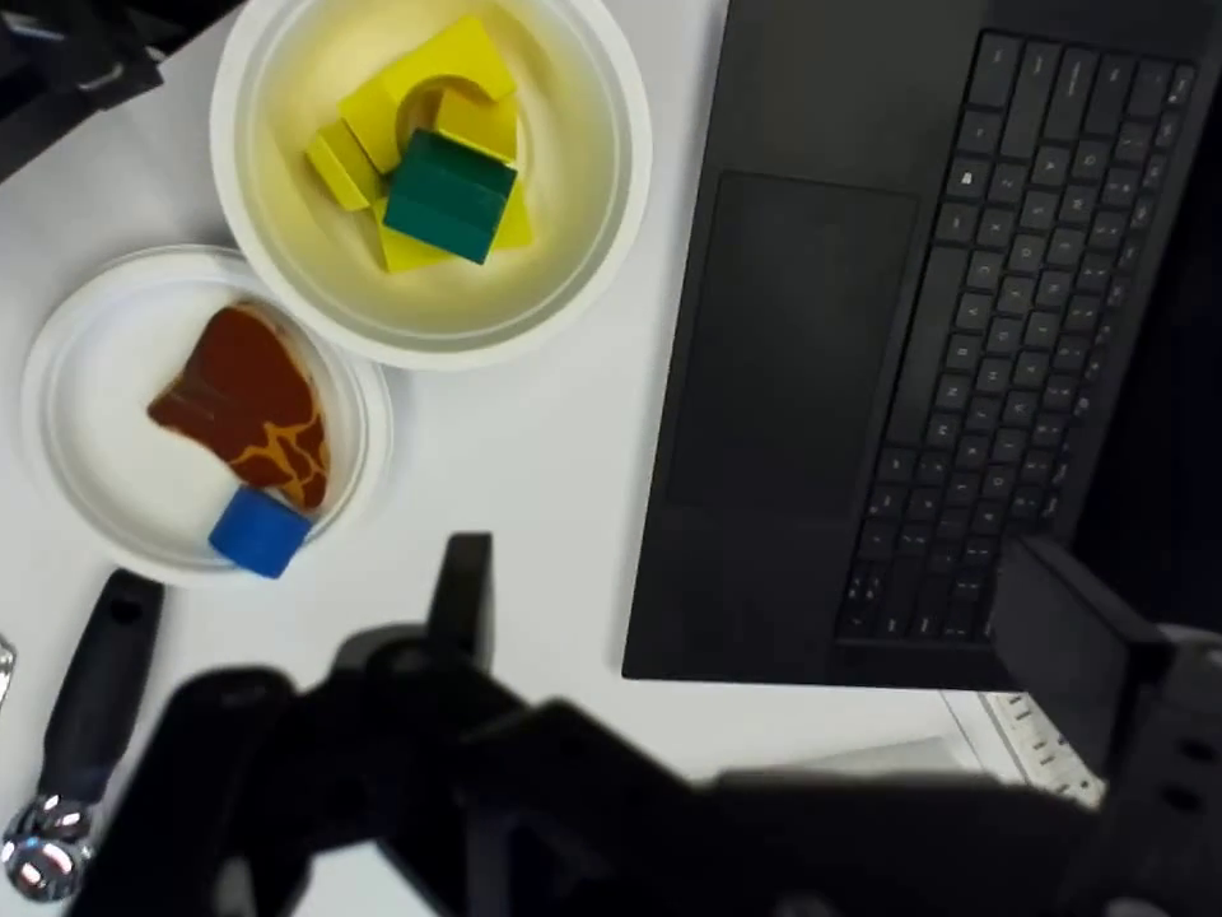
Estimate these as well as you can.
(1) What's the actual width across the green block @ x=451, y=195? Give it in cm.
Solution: 4.2 centimetres
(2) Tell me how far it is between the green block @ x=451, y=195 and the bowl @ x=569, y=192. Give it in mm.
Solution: 61 millimetres or so.
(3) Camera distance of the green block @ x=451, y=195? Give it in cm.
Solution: That's 33.6 centimetres.
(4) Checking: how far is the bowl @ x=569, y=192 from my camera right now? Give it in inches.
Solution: Approximately 14.9 inches.
